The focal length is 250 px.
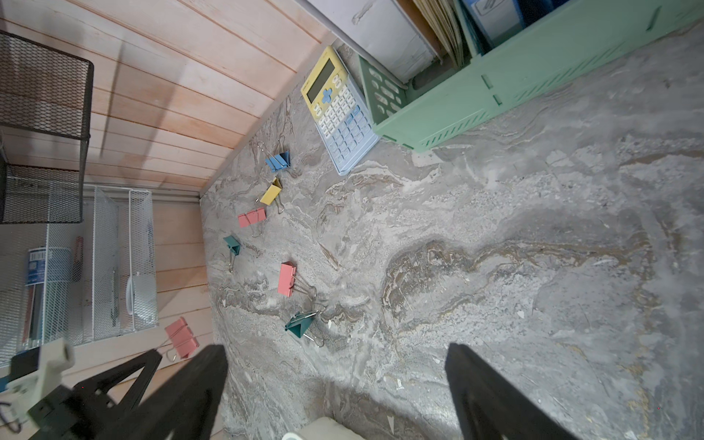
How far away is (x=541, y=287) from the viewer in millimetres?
202

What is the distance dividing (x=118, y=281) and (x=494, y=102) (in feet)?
2.746

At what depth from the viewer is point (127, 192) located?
2.119ft

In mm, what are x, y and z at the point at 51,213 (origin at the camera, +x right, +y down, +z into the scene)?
(-570, -5, 490)

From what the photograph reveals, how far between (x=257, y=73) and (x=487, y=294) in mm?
476

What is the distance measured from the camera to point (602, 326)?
0.179 metres

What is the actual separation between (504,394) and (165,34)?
20.13 inches

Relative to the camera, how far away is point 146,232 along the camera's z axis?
0.641 metres

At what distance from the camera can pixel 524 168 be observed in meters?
0.210

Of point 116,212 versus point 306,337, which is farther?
point 116,212

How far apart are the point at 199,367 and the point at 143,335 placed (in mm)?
785

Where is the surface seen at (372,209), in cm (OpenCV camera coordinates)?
(4.5, -0.9, 31.8)

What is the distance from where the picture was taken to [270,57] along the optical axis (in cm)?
42.4

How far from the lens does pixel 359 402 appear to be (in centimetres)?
33.0

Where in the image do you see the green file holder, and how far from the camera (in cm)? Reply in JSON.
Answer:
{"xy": [457, 110], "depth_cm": 20.2}

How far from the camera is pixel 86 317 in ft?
1.854

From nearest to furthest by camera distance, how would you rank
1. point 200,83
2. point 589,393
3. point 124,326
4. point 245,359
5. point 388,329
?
point 589,393, point 388,329, point 200,83, point 245,359, point 124,326

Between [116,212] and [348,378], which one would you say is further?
[116,212]
